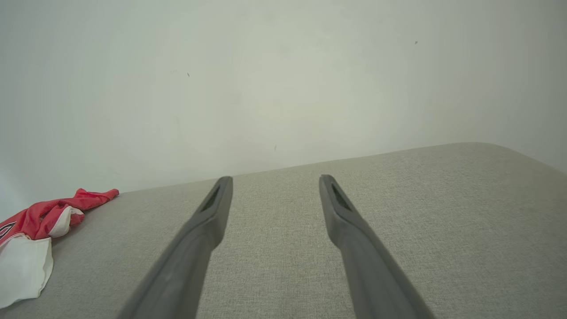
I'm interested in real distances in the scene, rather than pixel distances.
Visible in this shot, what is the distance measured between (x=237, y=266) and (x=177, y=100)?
0.543 m

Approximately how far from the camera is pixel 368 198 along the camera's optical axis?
0.310m

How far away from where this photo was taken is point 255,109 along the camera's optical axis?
1.961ft

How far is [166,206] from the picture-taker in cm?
42.2

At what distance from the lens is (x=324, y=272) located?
0.223 m

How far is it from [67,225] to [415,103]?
31.74 inches

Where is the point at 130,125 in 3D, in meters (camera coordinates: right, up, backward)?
(-0.475, 0.159, -0.661)

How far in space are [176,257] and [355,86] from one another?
1.909 ft

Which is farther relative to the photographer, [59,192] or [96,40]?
[59,192]

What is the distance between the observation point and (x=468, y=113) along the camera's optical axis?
21.04 inches

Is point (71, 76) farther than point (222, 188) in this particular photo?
Yes

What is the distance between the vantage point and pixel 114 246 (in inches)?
13.20

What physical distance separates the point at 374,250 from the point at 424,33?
2.017 feet

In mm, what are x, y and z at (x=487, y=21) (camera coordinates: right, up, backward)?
(455, 347, -454)

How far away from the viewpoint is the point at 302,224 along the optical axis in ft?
0.949

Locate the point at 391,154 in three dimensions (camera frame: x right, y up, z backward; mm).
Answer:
(220, 45, -441)

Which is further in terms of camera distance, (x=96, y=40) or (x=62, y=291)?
(x=96, y=40)

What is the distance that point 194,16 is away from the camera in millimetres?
522

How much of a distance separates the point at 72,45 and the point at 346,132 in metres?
0.814

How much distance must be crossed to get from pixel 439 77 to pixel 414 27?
13.1 centimetres

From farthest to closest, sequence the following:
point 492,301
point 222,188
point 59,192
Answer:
point 59,192 > point 492,301 > point 222,188

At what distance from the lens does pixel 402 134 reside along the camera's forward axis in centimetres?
57.7

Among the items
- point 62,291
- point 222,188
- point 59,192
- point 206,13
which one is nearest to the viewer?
point 222,188
